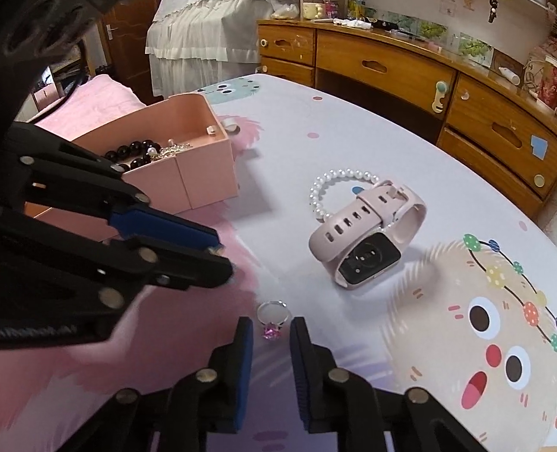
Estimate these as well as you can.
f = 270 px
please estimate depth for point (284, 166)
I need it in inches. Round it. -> roughly 9 inches
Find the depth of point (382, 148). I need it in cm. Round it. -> roughly 24 centimeters
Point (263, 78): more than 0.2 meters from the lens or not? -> yes
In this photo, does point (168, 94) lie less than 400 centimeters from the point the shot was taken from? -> yes
